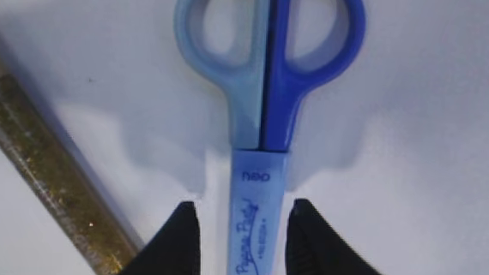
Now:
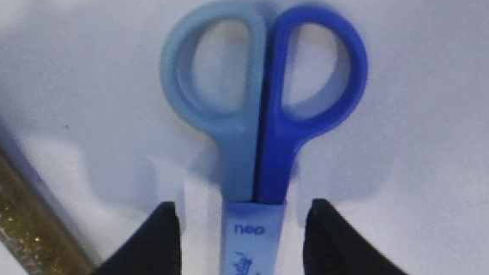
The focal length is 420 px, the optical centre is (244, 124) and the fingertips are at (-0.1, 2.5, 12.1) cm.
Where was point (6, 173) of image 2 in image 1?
[34, 121]
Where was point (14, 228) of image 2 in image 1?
[41, 172]
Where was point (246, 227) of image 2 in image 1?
[252, 174]
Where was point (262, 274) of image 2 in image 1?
[268, 220]
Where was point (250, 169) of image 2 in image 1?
[257, 118]
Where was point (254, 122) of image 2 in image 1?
[260, 72]
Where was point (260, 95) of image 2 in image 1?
[265, 48]
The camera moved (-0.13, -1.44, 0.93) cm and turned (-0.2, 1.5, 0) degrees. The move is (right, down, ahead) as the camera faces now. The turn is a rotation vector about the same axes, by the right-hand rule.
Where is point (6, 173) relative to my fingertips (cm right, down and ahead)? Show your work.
In image 1: (34, 121)
Lens distortion: small
Without the rotation = (34, 121) rotated by (0.2, -1.5, 0) degrees = (20, 119)
Shift in y = 119 − 173 = -54 px
Pixels from centre = 119 − 124 = -5 px
Depth = (focal length × move down − pixels from centre × move ahead) ÷ shift = (420 × (-1.44) − (-5) × 0.93) ÷ (-54) = (-604.8 − (-4.65)) ÷ (-54) = -600.15 ÷ (-54) = 11.1 cm
Right of the camera = (x − centre x) × depth ÷ focal length = (6 − 244) × 11.1 ÷ 420 = -6.3 cm
Down from the camera = (y − centre y) × depth ÷ focal length = (173 − 124) × 11.1 ÷ 420 = 1.3 cm
From the fingertips = (right, down, depth) − fingertips = (-6.3, 1.3, 11.1) − (-0.1, 2.5, 12.1) = (-6.2, -1.2, -1.0) cm
Would closing now pinch that exact spot? no
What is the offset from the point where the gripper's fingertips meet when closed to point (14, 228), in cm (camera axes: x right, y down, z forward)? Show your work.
In image 1: (41, 172)
Lens distortion: small
Without the rotation = (41, 172) rotated by (0.2, -1.5, 0) degrees = (27, 171)
Shift in y = 171 − 228 = -57 px
Pixels from centre = 171 − 124 = 47 px
Depth = (focal length × move down − pixels from centre × move ahead) ÷ shift = (420 × (-1.44) − 47 × 0.93) ÷ (-57) = (-604.8 − 43.71) ÷ (-57) = -648.51 ÷ (-57) = 11.4 cm
Right of the camera = (x − centre x) × depth ÷ focal length = (14 − 244) × 11.4 ÷ 420 = -6.2 cm
Down from the camera = (y − centre y) × depth ÷ focal length = (228 − 124) × 11.4 ÷ 420 = 2.8 cm
From the fingertips = (right, down, depth) − fingertips = (-6.2, 2.8, 11.4) − (-0.1, 2.5, 12.1) = (-6.1, 0.3, -0.7) cm
Would closing now pinch that exact spot? no
